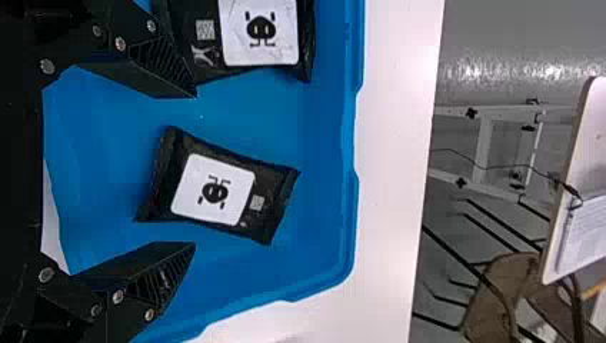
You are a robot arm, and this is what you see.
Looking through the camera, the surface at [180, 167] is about 277mm away.
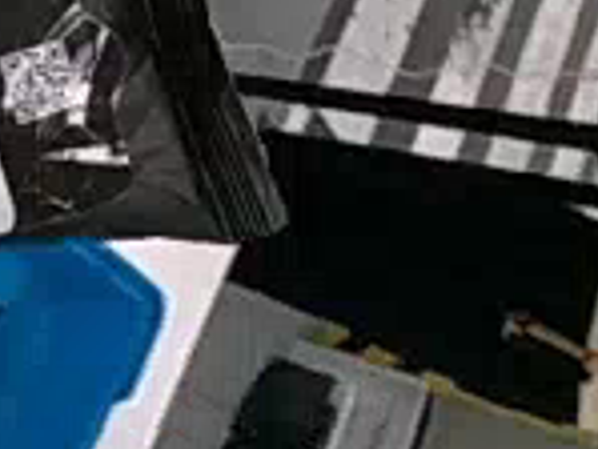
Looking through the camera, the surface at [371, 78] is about 2794mm away.
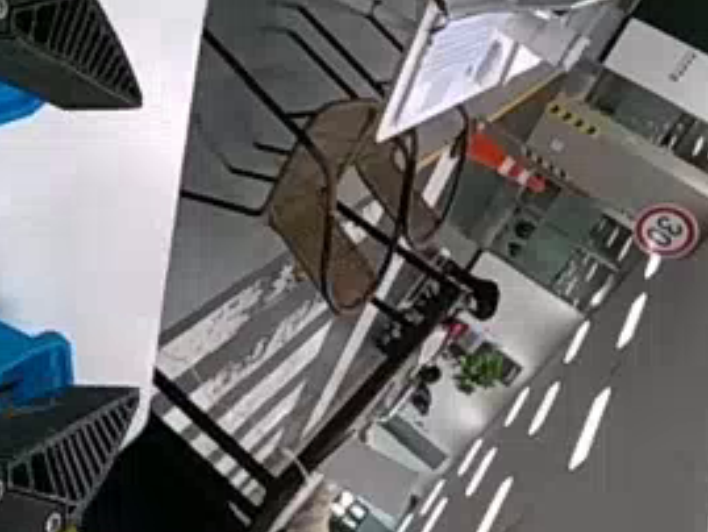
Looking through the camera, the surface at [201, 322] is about 2798mm away.
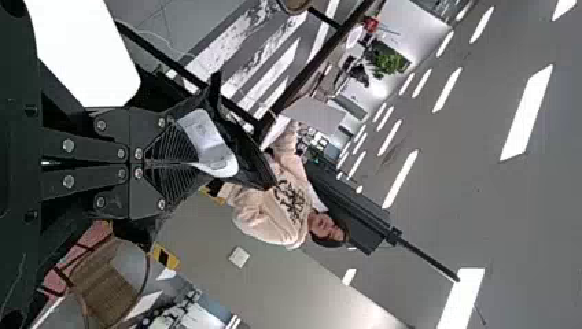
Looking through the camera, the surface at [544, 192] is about 2164mm away.
